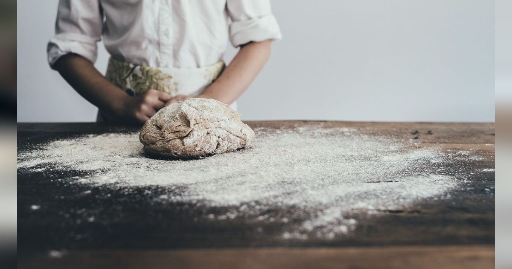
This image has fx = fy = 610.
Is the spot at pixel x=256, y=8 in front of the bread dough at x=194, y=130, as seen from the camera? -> No
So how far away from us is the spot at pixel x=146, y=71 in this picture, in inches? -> 70.2 in
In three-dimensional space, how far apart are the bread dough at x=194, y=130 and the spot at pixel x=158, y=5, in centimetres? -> 59.9 cm
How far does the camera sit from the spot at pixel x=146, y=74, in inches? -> 70.2 in
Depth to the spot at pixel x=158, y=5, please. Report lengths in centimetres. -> 177.2 cm
